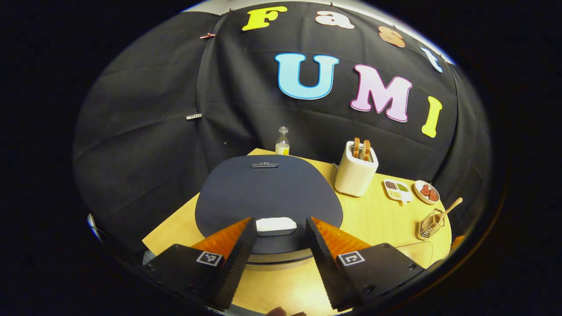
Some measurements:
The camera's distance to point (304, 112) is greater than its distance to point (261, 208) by 21.0 inches.
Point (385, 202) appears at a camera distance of 17.4 inches.
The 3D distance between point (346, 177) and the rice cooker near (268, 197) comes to 14.7 inches.
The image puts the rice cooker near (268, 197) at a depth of 7.8 inches.
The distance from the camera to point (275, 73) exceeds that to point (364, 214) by 9.4 inches.
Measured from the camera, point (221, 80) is 27.1 inches away.
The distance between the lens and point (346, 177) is 18.8 inches.
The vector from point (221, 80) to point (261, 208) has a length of 35.3 inches.
